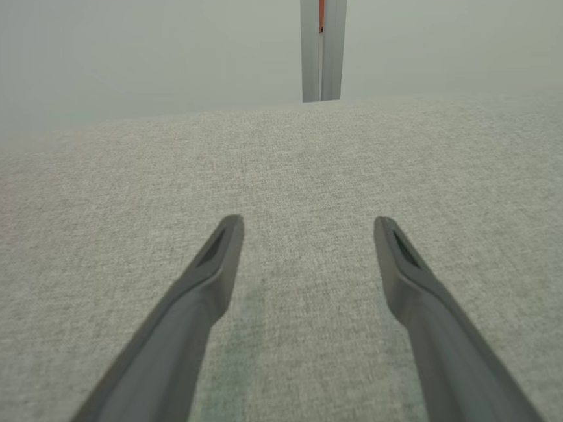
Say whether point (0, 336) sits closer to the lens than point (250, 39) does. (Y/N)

Y

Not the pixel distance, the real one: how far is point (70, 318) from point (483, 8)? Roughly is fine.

73 centimetres

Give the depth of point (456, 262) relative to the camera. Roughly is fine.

13 centimetres

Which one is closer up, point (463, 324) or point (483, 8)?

point (463, 324)

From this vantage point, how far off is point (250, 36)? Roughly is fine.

53 centimetres

